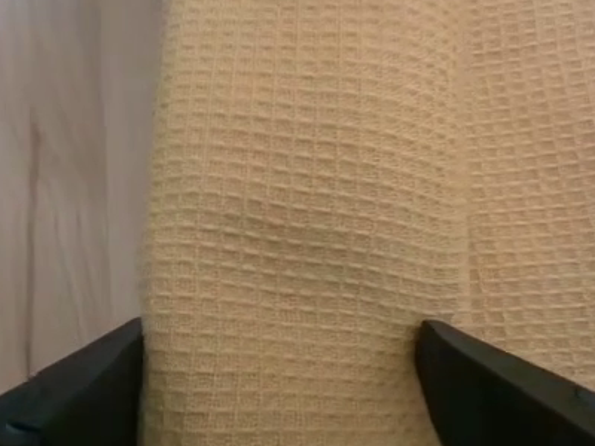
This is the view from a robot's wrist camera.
**What's the depth of the cloth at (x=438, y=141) in this frame? (in inches) Leave out the unit.**
4.4

**If the gripper were to line up with the cloth, would it shift left or right?**
right

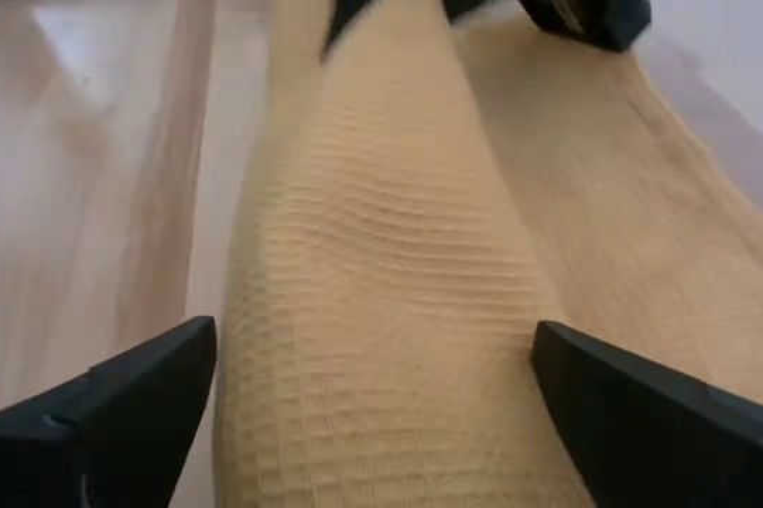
**What's the depth of the cloth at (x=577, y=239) in this frame? (in inches) Leave out the unit.**
6.4

**If the gripper were to line up with the cloth, would it shift left or right?**
right

